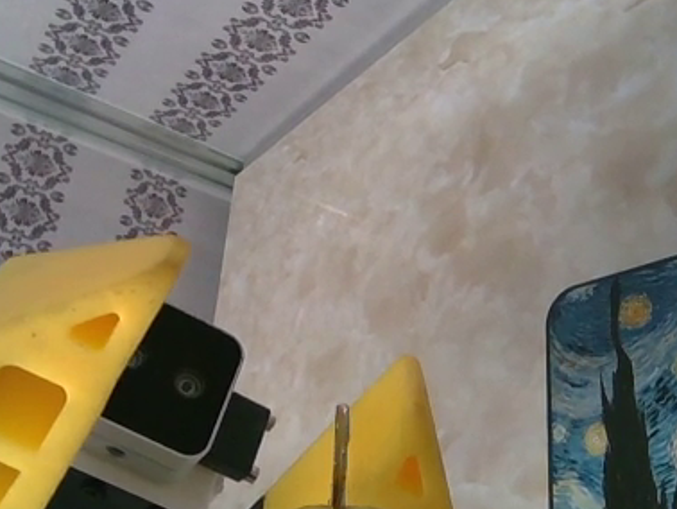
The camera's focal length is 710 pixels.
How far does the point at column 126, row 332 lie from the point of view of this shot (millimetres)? 98 mm
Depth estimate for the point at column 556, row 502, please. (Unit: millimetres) 252 mm
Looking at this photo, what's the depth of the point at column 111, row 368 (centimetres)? 9.7 cm
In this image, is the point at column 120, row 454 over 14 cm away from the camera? yes
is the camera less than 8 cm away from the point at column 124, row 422 no
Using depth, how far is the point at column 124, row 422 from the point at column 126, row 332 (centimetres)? 9.4 cm
